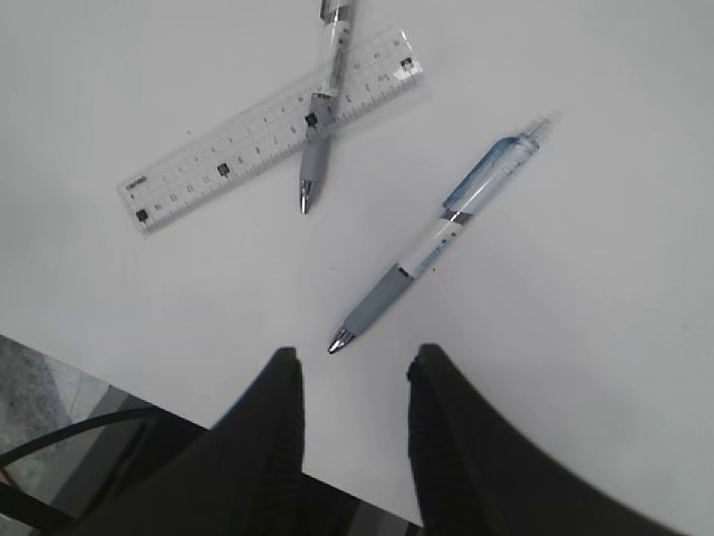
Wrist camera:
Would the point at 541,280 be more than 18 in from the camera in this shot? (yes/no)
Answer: No
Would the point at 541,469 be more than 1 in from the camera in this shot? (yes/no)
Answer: Yes
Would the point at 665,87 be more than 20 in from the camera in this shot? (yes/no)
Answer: No
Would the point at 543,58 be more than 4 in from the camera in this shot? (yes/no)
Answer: Yes
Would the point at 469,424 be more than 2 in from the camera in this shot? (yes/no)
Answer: Yes
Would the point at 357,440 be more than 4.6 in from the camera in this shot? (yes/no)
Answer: Yes
